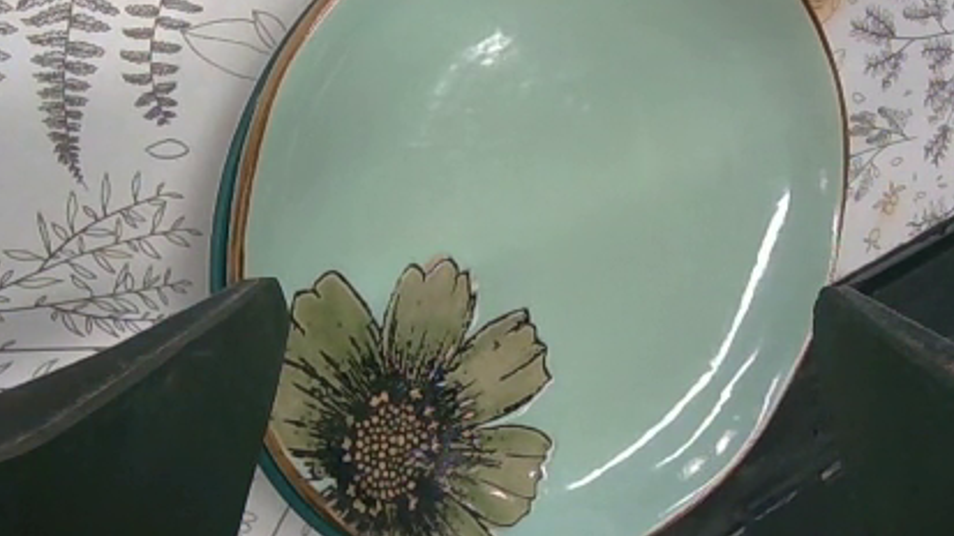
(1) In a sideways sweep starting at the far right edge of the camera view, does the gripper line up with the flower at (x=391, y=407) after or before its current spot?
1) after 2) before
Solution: 1) after
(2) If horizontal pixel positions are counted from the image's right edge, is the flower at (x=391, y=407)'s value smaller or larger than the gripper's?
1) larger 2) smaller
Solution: 1) larger
